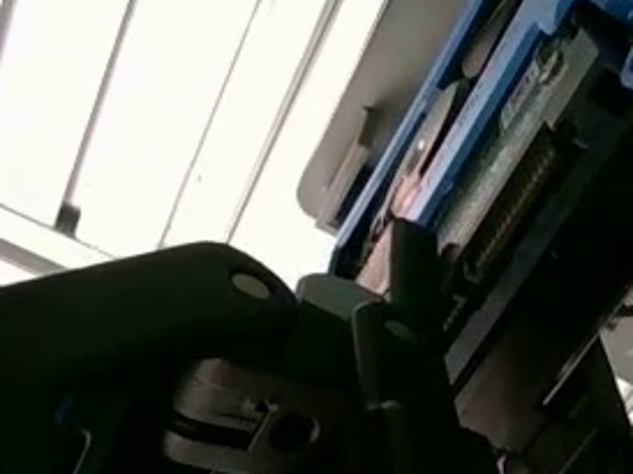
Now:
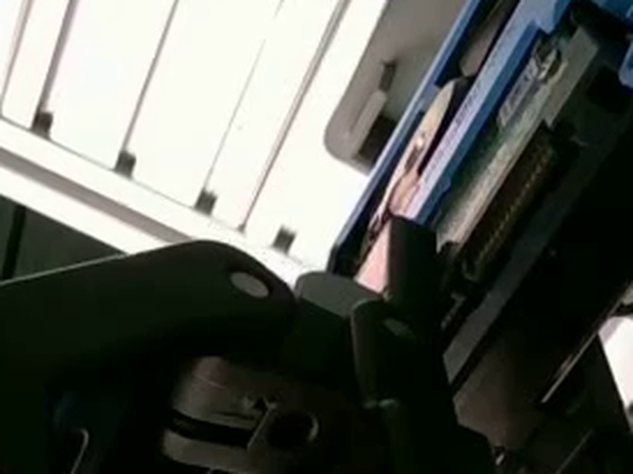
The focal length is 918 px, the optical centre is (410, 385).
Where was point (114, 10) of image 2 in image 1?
[48, 44]
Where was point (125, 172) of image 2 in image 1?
[68, 229]
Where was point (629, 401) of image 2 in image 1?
out of view
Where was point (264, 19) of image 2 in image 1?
[225, 55]
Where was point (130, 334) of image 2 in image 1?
on the gripper
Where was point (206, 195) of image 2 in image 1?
hidden
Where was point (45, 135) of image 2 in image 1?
out of view
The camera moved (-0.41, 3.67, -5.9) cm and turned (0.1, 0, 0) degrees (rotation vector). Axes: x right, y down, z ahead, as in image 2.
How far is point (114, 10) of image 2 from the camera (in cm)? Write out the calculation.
Match in image 1: (48, 44)
Lens distortion: small
Corrected for the turn = (48, 44) rotated by (-0.1, 0, 0) degrees = (48, 46)
Parallax in x = 48 - 114 = -66 px
Pixels from centre = 48 - 410 = -362 px
Depth = (focal length × move right - pixels from centre × move ahead) / parallax = (918 × (-0.41) - (-362) × (-5.9)) / (-66) = (-376.38 - 2135.8) / (-66) = -2512.18 / (-66) = 38.1 cm
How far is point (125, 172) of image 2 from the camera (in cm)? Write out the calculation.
Match in image 1: (68, 229)
Lens distortion: small
Corrected for the turn = (68, 229) rotated by (-0.1, 0, 0) degrees = (68, 231)
Parallax in y = 231 - 172 = 59 px
Pixels from centre = 231 - 385 = -154 px
Depth = (focal length × move down - pixels from centre × move ahead) / parallax = (918 × 3.67 - (-154) × (-5.9)) / 59 = (3369.06 - 908.6) / 59 = 2460.46 / 59 = 41.7 cm
